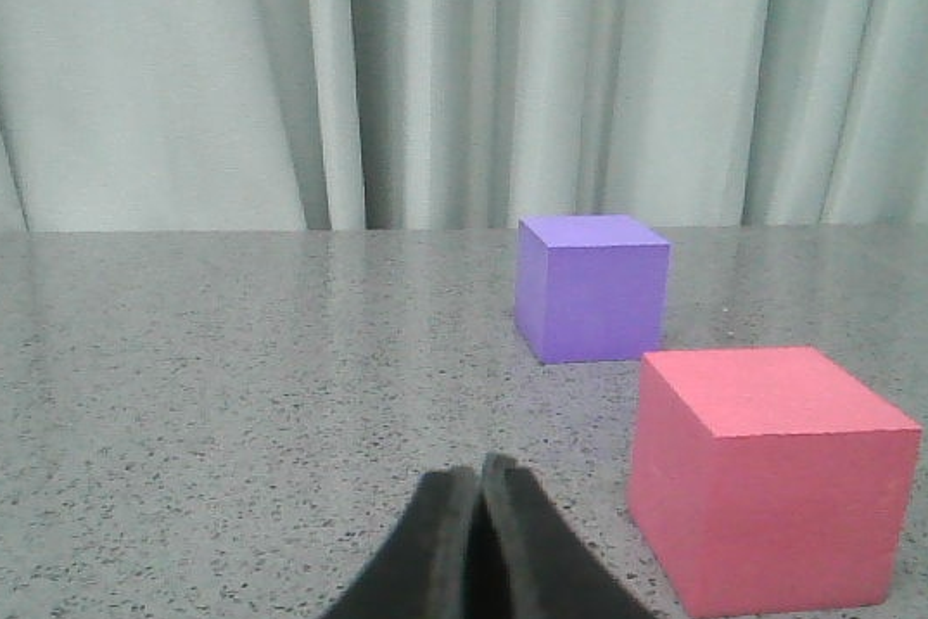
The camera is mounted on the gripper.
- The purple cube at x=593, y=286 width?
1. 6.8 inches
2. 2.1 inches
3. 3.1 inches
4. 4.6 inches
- 3
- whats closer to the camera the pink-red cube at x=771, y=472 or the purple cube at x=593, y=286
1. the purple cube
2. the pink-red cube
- 2
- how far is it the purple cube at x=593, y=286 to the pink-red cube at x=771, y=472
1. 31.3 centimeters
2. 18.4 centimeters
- 2
